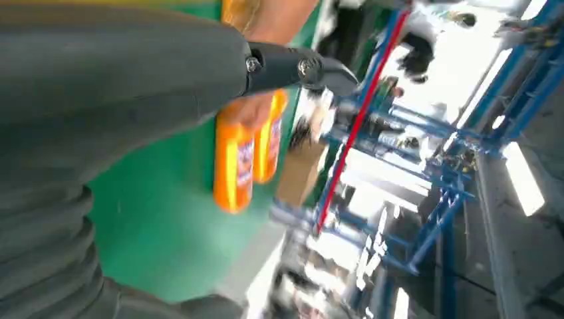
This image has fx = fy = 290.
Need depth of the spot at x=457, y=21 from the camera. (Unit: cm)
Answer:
302.6 cm.
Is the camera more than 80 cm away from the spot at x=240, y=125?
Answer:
No.
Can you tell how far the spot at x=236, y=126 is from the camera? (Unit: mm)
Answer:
472 mm.
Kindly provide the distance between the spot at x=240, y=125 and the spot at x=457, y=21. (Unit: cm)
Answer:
349.8 cm.
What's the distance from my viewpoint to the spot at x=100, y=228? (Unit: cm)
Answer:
35.5 cm.
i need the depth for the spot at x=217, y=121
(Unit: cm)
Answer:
48.4 cm.
